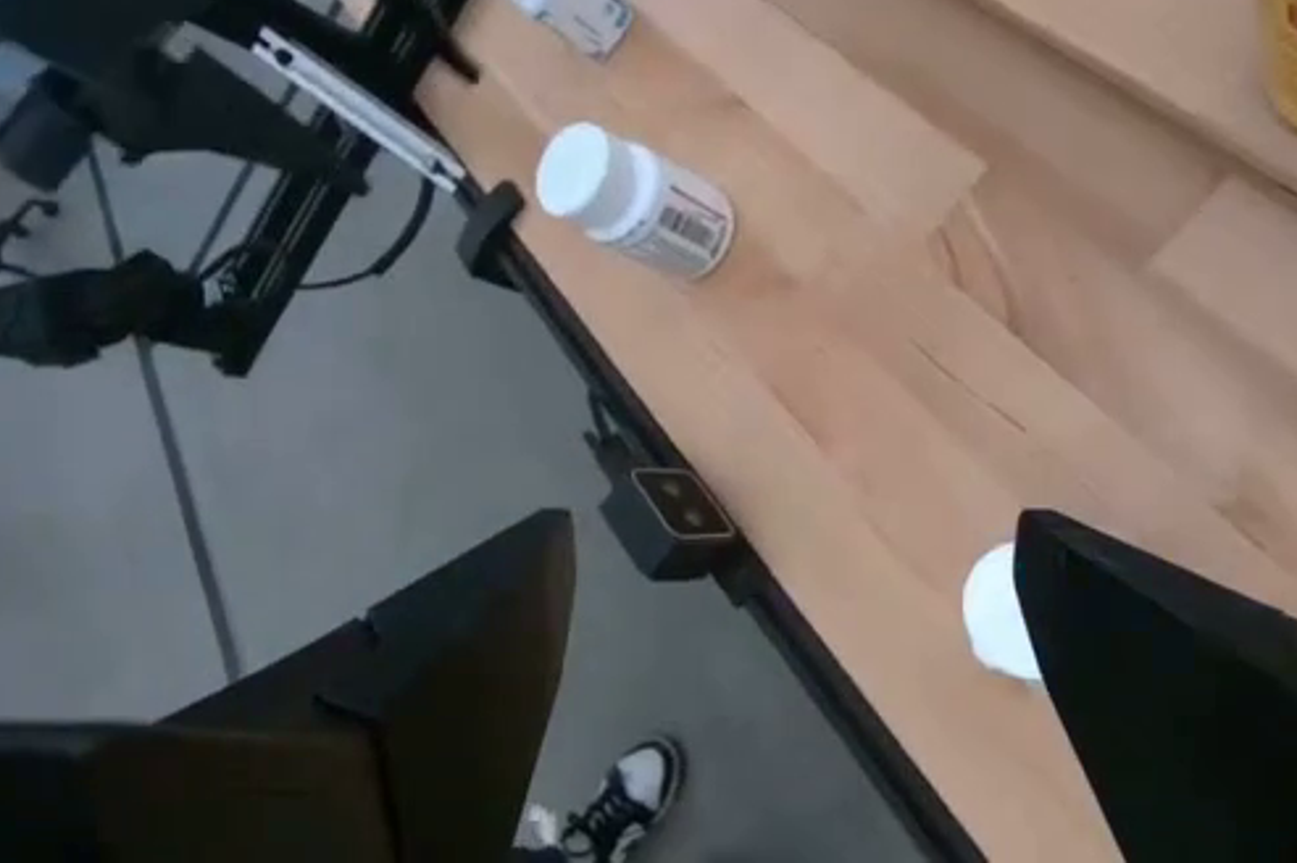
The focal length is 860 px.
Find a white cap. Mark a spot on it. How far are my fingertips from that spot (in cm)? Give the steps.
Where the fingertips would meet: pixel (809, 545), depth ~ 10.9 cm
White cap: pixel (587, 177), depth ~ 36.6 cm
Forward = object depth - fingertip depth = 36.6 - 10.9 = 25.7 cm
Right of the fingertips ~ -6.9 cm
Down from the fingertips ~ -11.3 cm
Straight-line distance = sqrt(forward**2 + right**2 + down**2) = sqrt(25.7**2 + (-6.9)**2 + (-11.3)**2) = 28.9 cm
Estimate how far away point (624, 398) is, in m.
0.459
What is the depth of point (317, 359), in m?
2.308
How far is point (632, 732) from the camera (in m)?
1.472
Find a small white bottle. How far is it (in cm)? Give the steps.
Position in the image: (645, 206)
Opposite edges: (543, 155), (727, 247)
Size in pixels = sqrt((727 - 543)**2 + (247 - 155)**2) = 206 px
Physical size ~ 9.9 cm
Depth = focal length * physical size / size in pixels = 860 * 9.9 / 206 = 41.3 cm
